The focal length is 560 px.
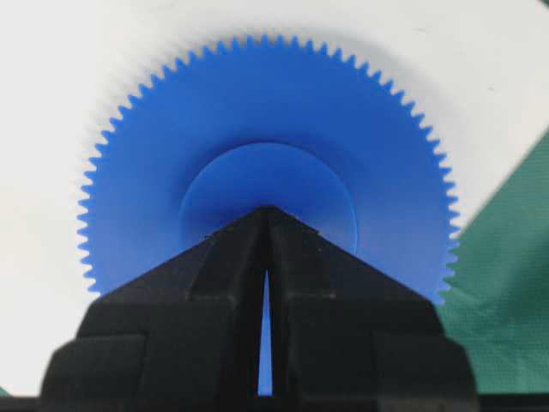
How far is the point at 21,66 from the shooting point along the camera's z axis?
18.4 centimetres

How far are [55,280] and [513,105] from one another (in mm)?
166

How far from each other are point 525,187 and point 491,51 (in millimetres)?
47

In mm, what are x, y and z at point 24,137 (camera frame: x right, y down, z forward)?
(-84, -26, 189)

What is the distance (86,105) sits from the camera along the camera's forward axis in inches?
7.25

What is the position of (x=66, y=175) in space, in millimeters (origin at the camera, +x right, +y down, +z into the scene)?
(-70, -13, 189)

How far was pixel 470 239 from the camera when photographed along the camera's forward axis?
193 millimetres

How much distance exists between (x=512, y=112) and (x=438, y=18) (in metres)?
0.04

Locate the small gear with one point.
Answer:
[267,164]

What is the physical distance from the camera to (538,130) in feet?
0.59

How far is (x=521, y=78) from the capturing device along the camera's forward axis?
0.576 feet

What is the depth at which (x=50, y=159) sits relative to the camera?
18.9 cm

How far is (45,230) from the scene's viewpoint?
0.19 metres

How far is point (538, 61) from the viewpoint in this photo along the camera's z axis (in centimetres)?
17.4
